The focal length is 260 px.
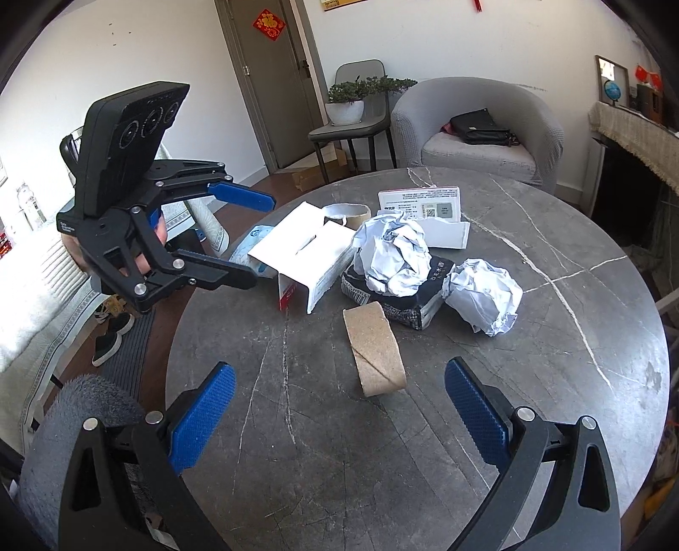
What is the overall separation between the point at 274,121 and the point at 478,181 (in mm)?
2419

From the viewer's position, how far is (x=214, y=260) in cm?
13.8

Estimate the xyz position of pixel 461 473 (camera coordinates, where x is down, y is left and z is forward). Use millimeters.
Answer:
(94, -61, 95)

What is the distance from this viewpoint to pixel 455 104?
1018mm

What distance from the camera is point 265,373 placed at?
0.166 metres

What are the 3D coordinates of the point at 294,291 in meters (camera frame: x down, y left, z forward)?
(0.005, 0.038, 0.219)

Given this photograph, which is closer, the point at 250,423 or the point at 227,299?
the point at 250,423

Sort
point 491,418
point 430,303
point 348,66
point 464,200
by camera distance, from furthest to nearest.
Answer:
point 348,66 → point 464,200 → point 430,303 → point 491,418

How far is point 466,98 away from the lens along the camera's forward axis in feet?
3.211

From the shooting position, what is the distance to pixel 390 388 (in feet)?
0.383

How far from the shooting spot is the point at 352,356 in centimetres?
16.3

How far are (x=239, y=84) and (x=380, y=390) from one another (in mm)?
2574

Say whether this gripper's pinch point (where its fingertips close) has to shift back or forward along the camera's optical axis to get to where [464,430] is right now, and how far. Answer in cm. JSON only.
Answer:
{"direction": "back", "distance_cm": 1.8}

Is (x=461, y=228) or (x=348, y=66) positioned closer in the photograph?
(x=461, y=228)

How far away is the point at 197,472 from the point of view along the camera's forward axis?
0.380 feet

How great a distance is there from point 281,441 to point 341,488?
45 mm

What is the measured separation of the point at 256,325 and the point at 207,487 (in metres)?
0.130

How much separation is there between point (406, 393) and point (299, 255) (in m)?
0.114

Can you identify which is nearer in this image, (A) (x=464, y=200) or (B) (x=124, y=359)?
(A) (x=464, y=200)

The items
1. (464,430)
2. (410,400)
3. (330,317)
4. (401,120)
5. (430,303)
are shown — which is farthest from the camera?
(401,120)

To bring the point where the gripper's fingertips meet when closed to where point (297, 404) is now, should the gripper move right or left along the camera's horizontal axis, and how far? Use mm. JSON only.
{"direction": "left", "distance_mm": 26}

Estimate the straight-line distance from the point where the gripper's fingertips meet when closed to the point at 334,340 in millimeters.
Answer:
46

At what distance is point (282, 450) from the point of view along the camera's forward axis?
4.90 inches

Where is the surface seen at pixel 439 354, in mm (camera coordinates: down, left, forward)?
(43, -62, 149)

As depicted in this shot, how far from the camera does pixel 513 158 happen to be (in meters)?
0.741

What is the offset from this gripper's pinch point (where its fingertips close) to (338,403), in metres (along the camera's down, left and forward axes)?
(0.032, 0.002, 0.012)

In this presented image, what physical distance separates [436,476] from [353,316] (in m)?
0.097
